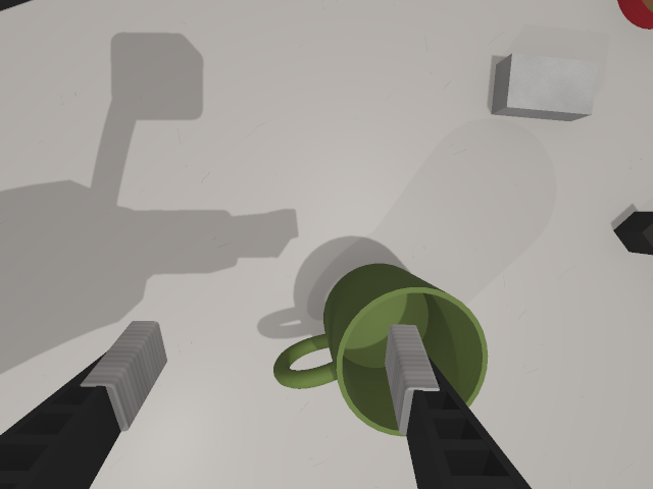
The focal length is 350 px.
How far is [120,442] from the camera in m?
0.256

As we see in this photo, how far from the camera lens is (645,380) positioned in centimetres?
29.2

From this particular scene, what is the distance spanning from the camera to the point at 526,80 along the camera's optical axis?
23.8cm

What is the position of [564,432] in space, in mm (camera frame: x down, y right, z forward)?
(157, 199, 290)

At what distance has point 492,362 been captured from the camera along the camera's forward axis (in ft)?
0.910

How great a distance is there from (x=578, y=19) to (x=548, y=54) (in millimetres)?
33

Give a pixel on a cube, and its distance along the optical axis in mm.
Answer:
[637, 232], 257 mm

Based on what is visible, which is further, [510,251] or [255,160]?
[510,251]

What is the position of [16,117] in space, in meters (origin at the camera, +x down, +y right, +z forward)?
(-0.083, -0.203, 0.228)

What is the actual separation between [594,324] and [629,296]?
1.43 inches

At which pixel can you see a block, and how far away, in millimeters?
[544,88], 239 millimeters

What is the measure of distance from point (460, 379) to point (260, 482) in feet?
0.588

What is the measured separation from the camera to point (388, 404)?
0.213 metres

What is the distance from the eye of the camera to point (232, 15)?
0.767ft

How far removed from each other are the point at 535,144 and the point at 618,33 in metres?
0.103

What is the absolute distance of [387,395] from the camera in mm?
224

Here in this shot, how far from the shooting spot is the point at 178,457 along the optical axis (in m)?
0.261

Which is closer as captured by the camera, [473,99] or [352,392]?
[352,392]

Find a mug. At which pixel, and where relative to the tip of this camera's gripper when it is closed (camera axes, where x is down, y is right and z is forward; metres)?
[368,339], offset (0.038, 0.049, 0.142)

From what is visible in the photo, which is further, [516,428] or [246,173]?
[516,428]
